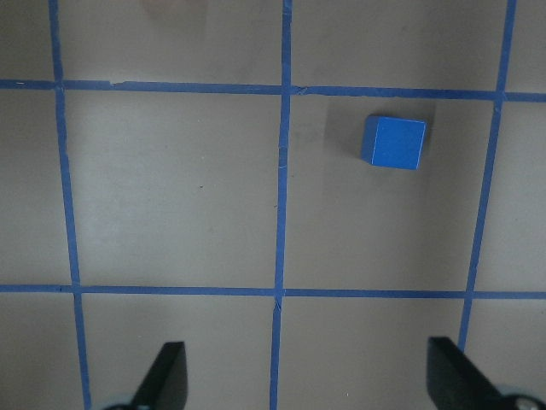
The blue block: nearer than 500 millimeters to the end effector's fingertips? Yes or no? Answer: Yes.
